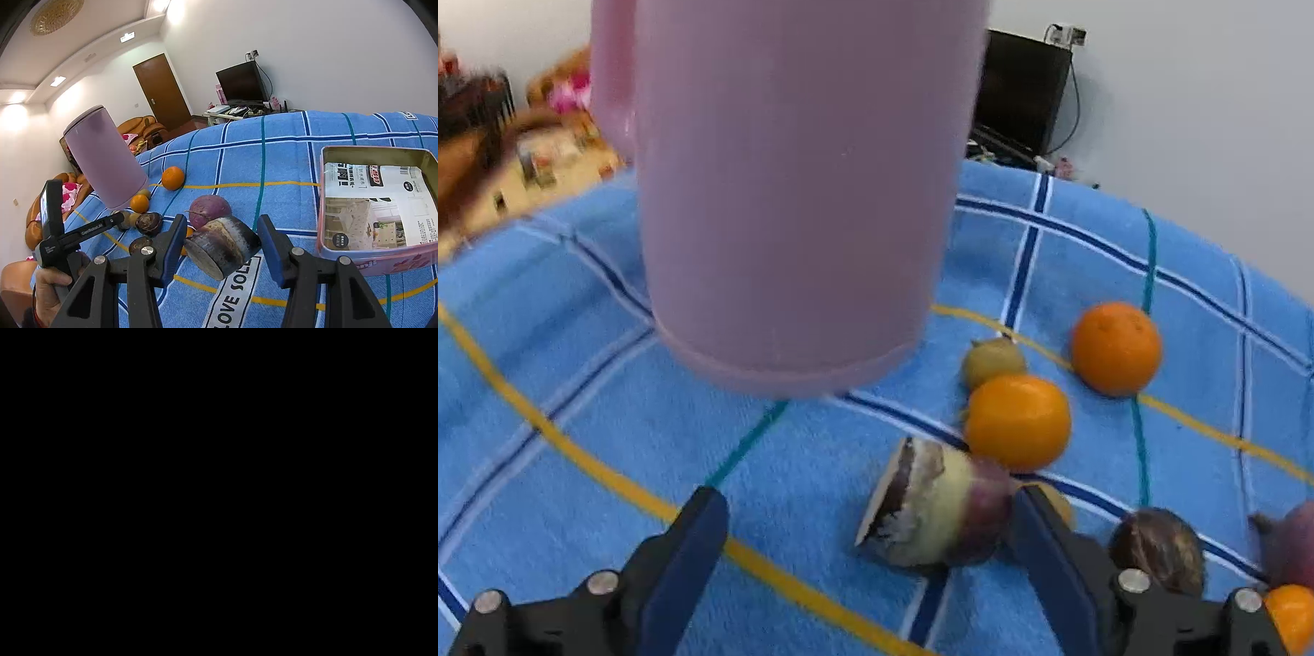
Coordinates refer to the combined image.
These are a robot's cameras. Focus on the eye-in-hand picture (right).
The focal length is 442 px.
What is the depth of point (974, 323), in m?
0.218
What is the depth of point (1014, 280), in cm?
23.0
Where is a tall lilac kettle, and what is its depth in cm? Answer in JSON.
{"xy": [791, 130], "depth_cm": 10.5}
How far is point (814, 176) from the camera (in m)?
0.115
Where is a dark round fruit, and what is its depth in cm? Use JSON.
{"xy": [1158, 549], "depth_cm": 11.0}
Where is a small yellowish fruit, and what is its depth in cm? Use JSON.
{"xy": [994, 359], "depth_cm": 16.8}
